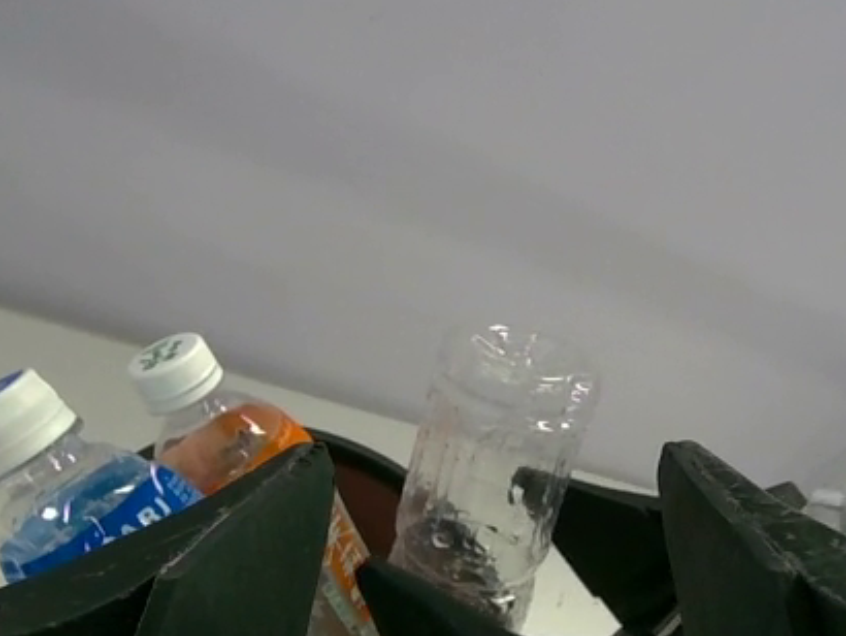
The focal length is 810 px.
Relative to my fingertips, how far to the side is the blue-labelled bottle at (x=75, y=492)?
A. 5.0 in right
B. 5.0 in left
B
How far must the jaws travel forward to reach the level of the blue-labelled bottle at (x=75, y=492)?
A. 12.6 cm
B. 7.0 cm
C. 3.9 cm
C
